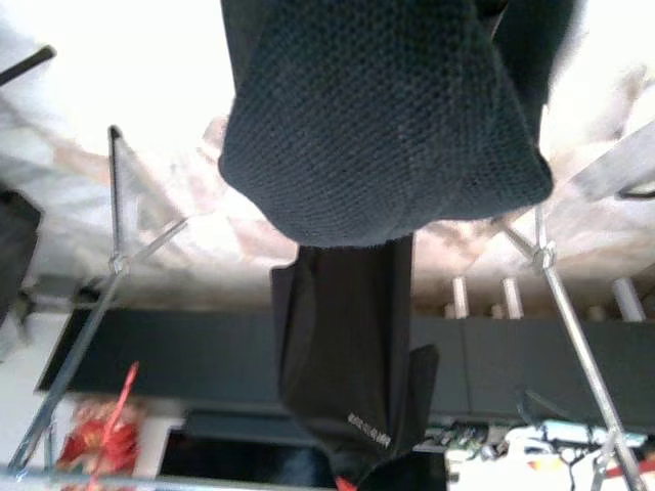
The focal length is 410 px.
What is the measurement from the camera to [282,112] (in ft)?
0.289

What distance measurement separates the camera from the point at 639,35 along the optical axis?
0.818m

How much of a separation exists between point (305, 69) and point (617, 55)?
1.058 m

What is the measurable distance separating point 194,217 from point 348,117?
1.418 metres

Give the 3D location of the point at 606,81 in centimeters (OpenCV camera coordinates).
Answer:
(62.1, -38.3, 89.5)

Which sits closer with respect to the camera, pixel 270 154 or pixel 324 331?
pixel 270 154

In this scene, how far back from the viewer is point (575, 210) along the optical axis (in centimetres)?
123.7

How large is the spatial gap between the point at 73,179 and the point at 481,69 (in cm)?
151.1

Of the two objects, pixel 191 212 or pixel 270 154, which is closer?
pixel 270 154

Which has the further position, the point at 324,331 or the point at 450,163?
the point at 324,331

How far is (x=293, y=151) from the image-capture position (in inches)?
3.71

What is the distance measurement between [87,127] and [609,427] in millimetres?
1368

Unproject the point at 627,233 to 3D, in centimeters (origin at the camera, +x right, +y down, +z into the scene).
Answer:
(97.9, -6.3, 131.1)

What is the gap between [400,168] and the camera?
9.1 centimetres

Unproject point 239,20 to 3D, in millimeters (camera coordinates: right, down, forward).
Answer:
(-20, -53, 91)

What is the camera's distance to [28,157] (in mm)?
1233

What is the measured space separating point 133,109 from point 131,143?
0.129 meters

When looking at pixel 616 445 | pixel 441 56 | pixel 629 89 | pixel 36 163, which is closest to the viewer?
pixel 441 56

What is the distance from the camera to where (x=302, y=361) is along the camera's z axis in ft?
2.238

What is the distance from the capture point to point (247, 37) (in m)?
0.089

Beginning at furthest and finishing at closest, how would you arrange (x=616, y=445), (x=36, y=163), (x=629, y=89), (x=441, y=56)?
(x=36, y=163) > (x=629, y=89) > (x=616, y=445) > (x=441, y=56)

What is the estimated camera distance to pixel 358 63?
0.080 metres

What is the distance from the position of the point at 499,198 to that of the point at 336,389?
66.2 cm
